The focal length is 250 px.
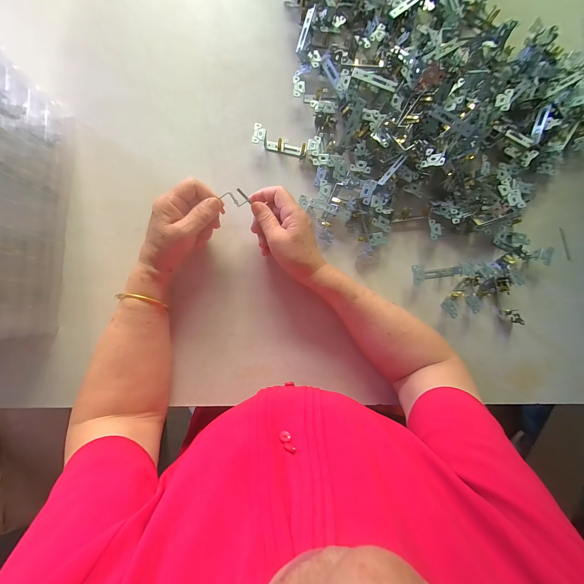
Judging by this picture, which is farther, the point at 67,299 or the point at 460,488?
the point at 67,299

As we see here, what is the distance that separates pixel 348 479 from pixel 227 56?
61.1 centimetres

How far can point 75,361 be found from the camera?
0.374 metres

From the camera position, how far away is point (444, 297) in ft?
1.363

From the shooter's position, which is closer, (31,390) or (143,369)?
(143,369)

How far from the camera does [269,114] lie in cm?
40.6

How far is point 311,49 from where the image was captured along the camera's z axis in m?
0.390

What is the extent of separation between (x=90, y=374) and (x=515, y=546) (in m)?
0.423

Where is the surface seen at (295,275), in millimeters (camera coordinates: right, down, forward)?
(5, -23, 339)

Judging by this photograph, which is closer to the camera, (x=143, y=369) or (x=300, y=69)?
(x=143, y=369)

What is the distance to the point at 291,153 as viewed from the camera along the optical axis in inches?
16.05

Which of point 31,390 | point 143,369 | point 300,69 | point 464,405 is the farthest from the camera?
point 300,69

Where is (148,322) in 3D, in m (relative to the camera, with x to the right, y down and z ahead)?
(-0.191, 0.040, 0.329)

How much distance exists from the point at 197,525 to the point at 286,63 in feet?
1.985

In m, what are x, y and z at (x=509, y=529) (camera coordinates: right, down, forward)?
(0.146, 0.160, 0.166)

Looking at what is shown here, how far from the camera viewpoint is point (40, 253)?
1.123 ft

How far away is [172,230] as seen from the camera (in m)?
0.301

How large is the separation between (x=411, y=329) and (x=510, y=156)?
0.362 m

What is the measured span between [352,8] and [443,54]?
6.87 inches

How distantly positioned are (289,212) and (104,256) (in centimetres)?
29.3

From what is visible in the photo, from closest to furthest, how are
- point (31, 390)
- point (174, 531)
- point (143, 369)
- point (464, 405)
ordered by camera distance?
point (174, 531), point (464, 405), point (143, 369), point (31, 390)

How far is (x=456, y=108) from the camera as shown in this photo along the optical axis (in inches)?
14.41

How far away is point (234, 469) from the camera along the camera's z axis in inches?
8.82
